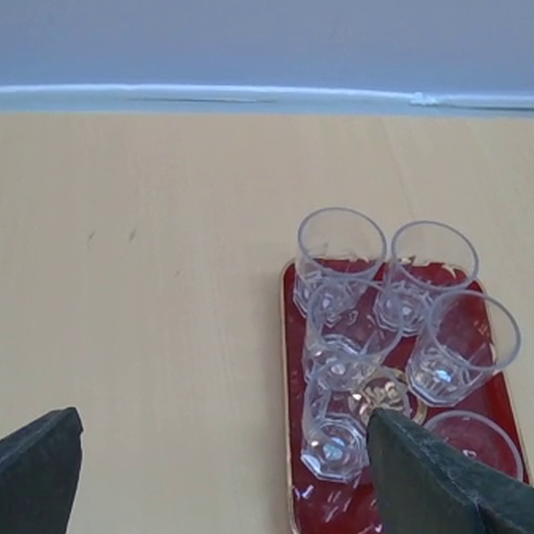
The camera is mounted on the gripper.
How far do the arm's fingertips sit from the tray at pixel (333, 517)?
(A) 0.268 m
(B) 0.180 m
(A)

